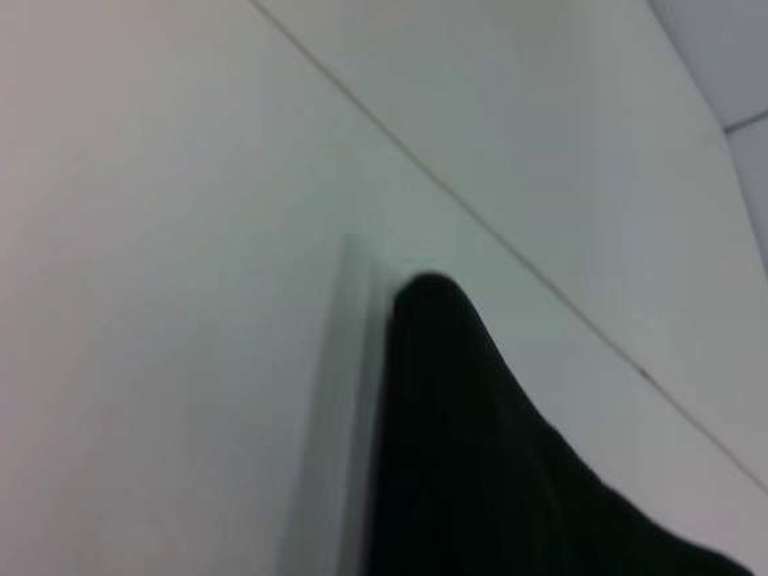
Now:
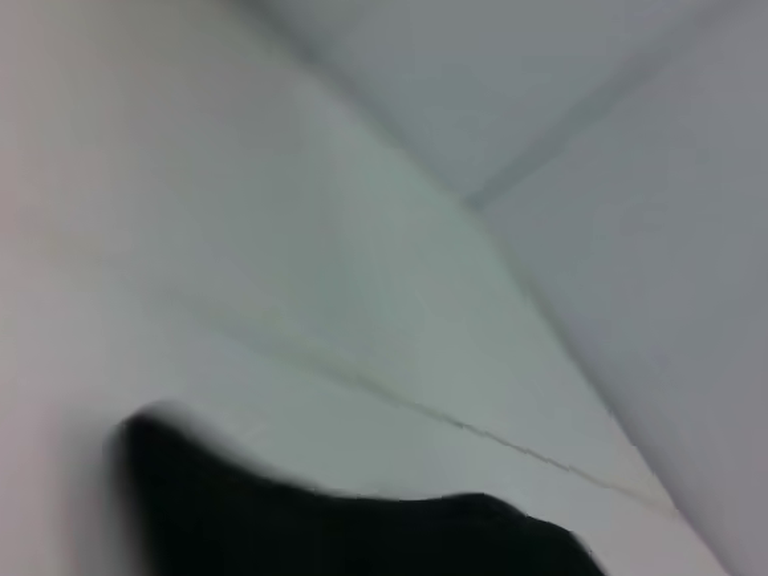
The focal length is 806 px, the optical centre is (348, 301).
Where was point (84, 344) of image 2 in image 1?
[135, 104]
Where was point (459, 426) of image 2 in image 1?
[614, 366]
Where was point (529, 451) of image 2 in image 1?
[690, 420]
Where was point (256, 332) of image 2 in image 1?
[390, 171]
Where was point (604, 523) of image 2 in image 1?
[751, 529]
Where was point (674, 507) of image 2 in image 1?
out of view
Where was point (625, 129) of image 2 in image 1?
out of view
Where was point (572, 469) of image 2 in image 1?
[733, 454]
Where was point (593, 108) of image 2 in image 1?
out of view
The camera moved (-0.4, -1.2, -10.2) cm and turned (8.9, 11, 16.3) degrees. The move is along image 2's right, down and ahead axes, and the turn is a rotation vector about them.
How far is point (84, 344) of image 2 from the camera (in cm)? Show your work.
Match in image 1: (135, 104)
Lens distortion: small
Without the rotation = (135, 104) rotated by (-8.9, -11, -16.3) degrees = (-67, 315)
Parallax in x = -67 − 84 = -151 px
Pixels from centre = -67 − 348 = -415 px
Depth = (focal length × move right − pixels from centre × move ahead) / parallax = (806 × (-0.4) − (-415) × (-10.2)) / (-151) = (-322.4 − 4233) / (-151) = -4555.4 / (-151) = 30.2 cm
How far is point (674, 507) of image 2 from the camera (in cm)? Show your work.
Match in image 1: out of view, so can't triangulate
Depth ≈ 86.5 cm
